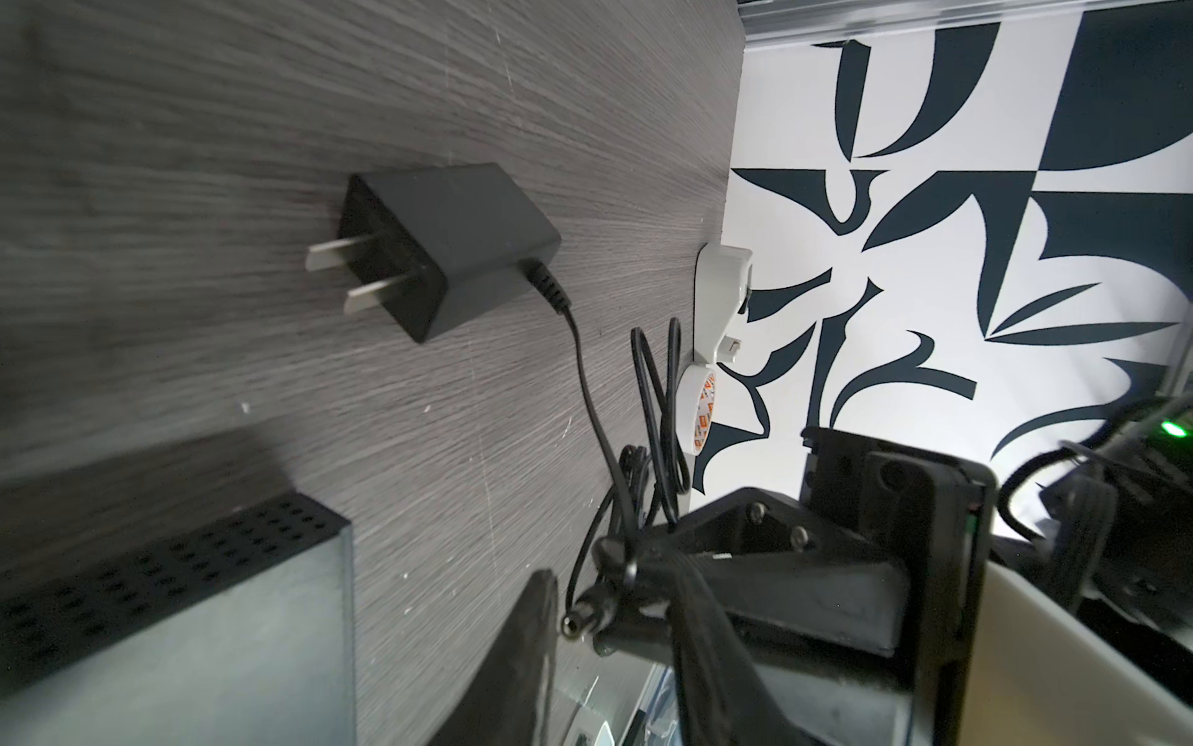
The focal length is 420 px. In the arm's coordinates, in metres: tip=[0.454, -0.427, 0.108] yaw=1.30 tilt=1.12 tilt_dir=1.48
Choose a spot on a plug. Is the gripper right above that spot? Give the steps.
Plug: pixel (585, 622)
Where the gripper would land: (356, 494)
Gap right in the picture ~ 0.000 m
Gap up in the picture ~ -0.010 m
Picture right, in the arm's axes = (cos(yaw), sin(yaw)) = (cos(1.30), sin(1.30)) = (0.267, 0.964)
Picture up, in the arm's axes = (-sin(yaw), cos(yaw)) = (-0.964, 0.267)
Move = gap right * picture right + gap up * picture up = 0.000 * (0.267, 0.964) + (-0.010) * (-0.964, 0.267) = (0.010, -0.003) m
New position = tip + move = (0.454, -0.427) + (0.010, -0.003) = (0.464, -0.430) m
Length of the move = sqrt(0.010**2 + (-0.003)**2) = 0.010 m
Lined up (within 0.02 m)? 0.010 < 0.02, so yes
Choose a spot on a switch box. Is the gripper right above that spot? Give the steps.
Switch box: pixel (193, 639)
Where the gripper would land: (356, 494)
Gap right in the picture ~ -0.048 m
Gap up in the picture ~ 0.008 m, ignoring height (the point only appears below the landing spot because of the viewpoint)
Picture right, in the arm's axes = (cos(yaw), sin(yaw)) = (cos(1.30), sin(1.30)) = (0.267, 0.964)
Picture up, in the arm's axes = (-sin(yaw), cos(yaw)) = (-0.964, 0.267)
Move = gap right * picture right + gap up * picture up = -0.048 * (0.267, 0.964) + 0.008 * (-0.964, 0.267) = (-0.021, -0.044) m
New position = tip + move = (0.454, -0.427) + (-0.021, -0.044) = (0.433, -0.471) m
Length of the move = sqrt((-0.021)**2 + (-0.044)**2) = 0.049 m
Lined up (within 0.02 m)? 0.049 >= 0.02, so no
